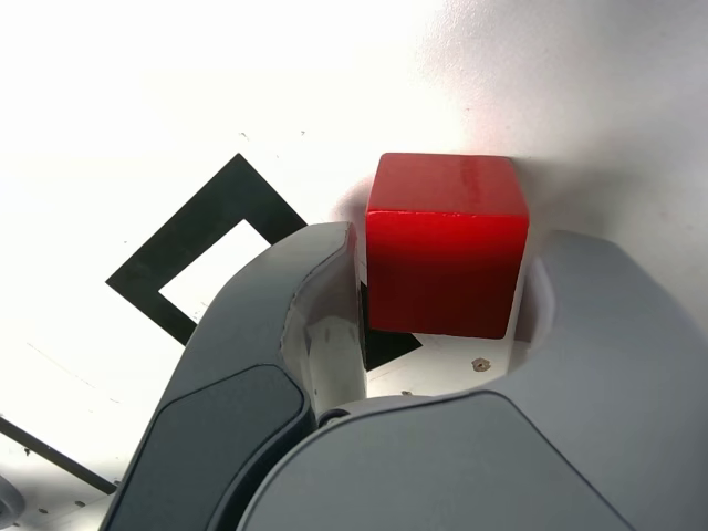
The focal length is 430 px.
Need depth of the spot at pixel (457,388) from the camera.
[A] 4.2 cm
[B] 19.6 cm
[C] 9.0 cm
[B]
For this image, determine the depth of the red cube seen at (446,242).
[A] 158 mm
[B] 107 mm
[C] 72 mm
[B]
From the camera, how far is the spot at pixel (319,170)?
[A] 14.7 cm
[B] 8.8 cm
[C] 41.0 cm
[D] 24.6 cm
[A]
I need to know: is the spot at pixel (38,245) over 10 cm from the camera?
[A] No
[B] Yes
[B]
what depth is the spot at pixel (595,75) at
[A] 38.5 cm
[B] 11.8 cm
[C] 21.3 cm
[B]
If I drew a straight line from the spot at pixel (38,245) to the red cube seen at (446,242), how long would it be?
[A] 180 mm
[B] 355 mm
[A]
